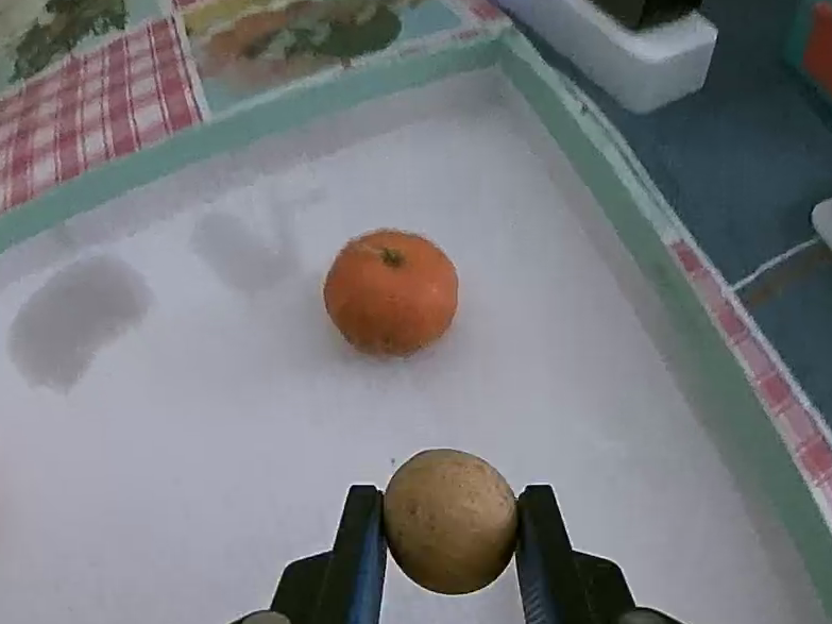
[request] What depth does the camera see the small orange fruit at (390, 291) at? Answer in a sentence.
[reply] The small orange fruit at (390, 291) sits about 17.0 cm away.
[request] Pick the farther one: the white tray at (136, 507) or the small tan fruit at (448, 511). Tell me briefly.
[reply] The white tray, by depth.
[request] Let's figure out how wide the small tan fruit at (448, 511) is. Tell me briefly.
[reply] Probably around 2.3 cm.
